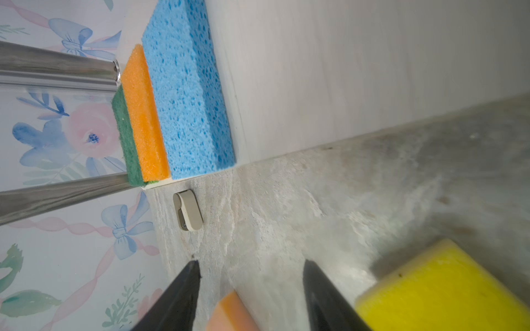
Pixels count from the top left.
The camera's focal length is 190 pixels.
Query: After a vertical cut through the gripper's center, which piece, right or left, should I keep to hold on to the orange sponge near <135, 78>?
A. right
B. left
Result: B.
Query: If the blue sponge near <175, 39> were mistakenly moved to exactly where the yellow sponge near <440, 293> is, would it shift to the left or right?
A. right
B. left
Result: A.
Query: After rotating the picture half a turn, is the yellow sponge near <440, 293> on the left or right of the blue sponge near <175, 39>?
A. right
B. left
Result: B.
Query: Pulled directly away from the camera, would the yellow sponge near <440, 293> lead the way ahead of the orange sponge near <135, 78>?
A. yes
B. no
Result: B.
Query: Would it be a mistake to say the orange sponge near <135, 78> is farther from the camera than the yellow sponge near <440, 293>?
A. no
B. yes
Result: A.
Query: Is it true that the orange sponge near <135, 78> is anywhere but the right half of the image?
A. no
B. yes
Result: B.
